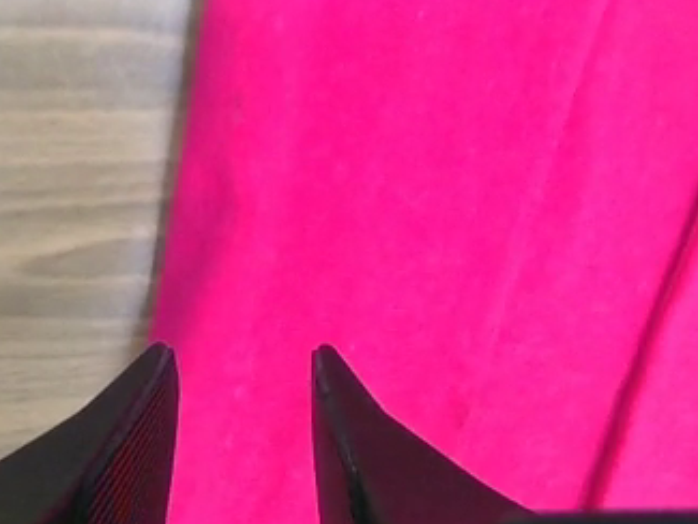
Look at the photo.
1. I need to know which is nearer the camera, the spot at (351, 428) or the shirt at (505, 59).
I'd say the spot at (351, 428).
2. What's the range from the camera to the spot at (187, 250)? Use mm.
Roughly 203 mm.
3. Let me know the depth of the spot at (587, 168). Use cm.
Close to 24.4 cm.
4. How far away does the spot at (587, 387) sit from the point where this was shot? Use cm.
The camera is 26.6 cm from the spot at (587, 387).
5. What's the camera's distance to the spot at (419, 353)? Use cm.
The spot at (419, 353) sits about 23.8 cm away.
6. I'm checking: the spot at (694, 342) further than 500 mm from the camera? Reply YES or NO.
NO
